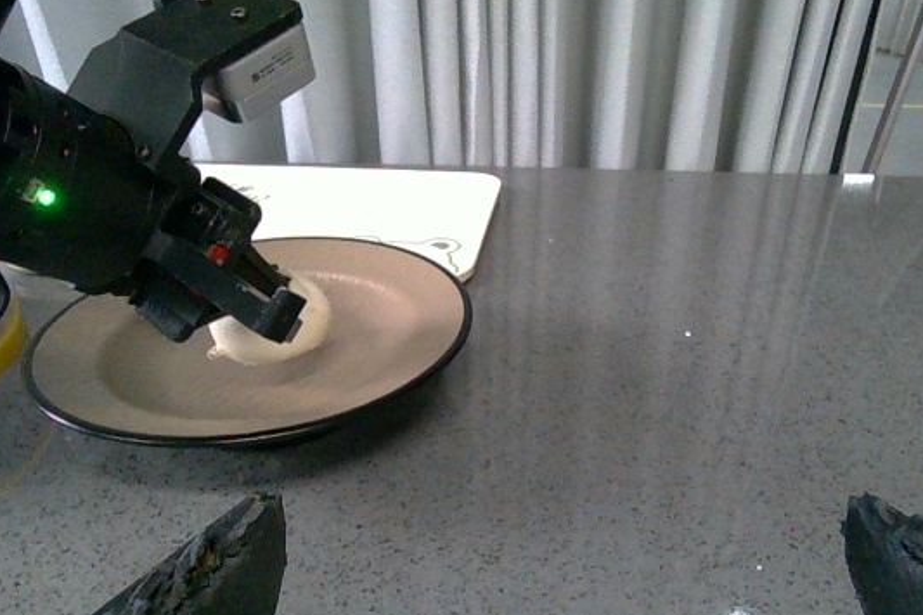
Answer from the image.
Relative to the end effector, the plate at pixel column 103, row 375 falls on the left.
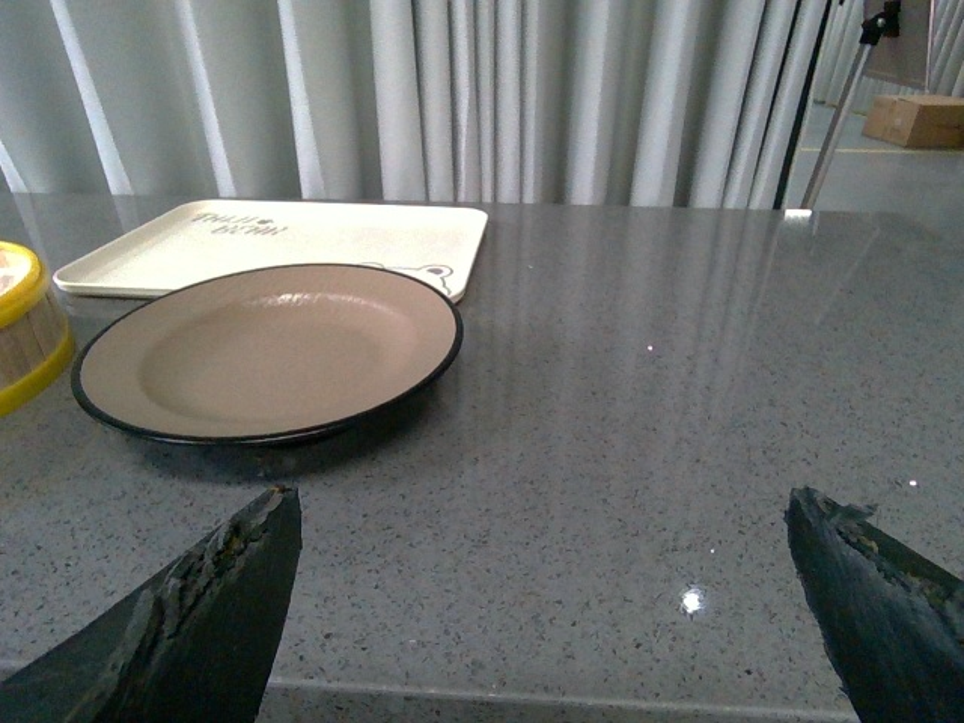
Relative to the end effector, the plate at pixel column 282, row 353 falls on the left.
